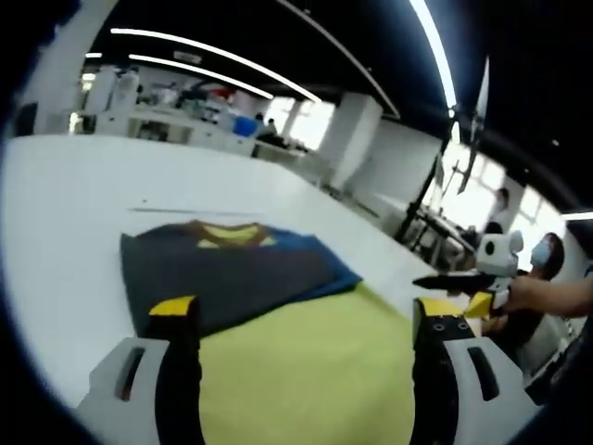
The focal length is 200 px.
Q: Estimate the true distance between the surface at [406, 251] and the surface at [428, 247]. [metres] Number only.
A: 1.762
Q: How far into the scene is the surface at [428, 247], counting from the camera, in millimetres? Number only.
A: 1957
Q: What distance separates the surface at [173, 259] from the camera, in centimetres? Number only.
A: 19.1
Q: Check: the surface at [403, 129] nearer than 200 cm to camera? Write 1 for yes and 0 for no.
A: 0
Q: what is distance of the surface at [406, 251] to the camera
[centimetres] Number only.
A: 59.8
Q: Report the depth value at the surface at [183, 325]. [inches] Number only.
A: 2.8
